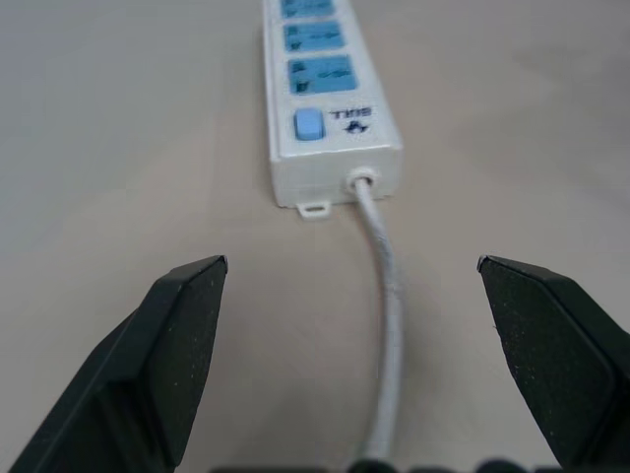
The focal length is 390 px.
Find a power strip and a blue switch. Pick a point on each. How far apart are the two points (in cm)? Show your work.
Power strip: at (333, 132), depth ≈ 16.2 cm
Blue switch: at (309, 118), depth ≈ 16.3 cm
Difference in the image plane ≈ 1.2 cm
Depth difference = 16.3 − 16.2 = 0.1 cm
Total distance = √(difference in the image plane² + depth difference²) = √(1.2² + 0.1²) = 1.2 cm
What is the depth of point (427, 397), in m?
0.127
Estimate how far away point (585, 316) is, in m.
0.068
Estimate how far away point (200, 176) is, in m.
0.197
